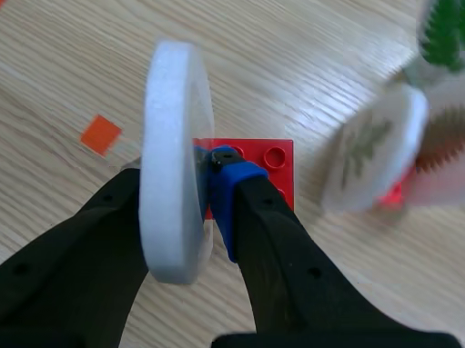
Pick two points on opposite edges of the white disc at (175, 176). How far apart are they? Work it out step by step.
Physical size: about 6.0 cm
Edge pixels: (174, 283), (178, 42)
Size in the image = sqrt((178 - 174)^2 + (283 - 42)^2) = 241 px
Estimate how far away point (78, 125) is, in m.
0.22
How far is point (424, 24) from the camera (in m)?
0.18
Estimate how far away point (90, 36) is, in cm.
23.0
